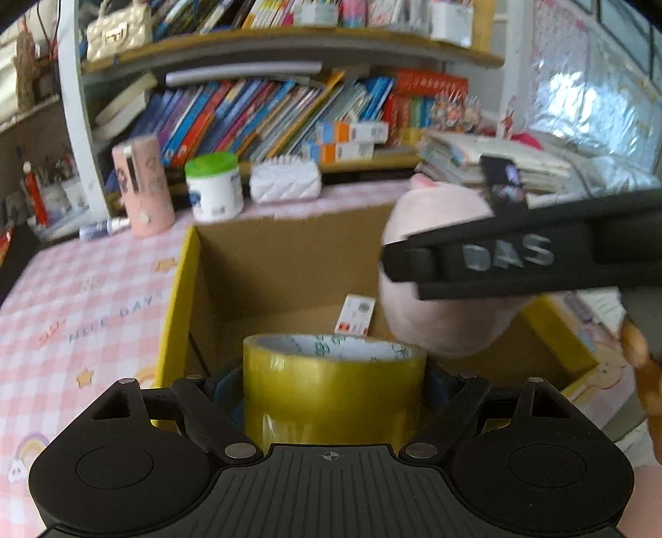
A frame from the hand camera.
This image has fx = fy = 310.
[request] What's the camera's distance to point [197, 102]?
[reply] 19.5 in.
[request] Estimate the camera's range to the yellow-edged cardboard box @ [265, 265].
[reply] 11.1 in.
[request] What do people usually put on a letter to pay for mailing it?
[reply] A postage stamp
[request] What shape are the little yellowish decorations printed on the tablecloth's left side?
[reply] Some of them are star-shaped.
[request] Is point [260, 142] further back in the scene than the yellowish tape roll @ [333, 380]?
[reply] Yes.
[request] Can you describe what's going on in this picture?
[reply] A black gripper is in front of a roll of tape and an open cardboard box on a pink checkered desk, with shelves of books behind.
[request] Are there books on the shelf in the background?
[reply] Yes, there are many books on the shelf.
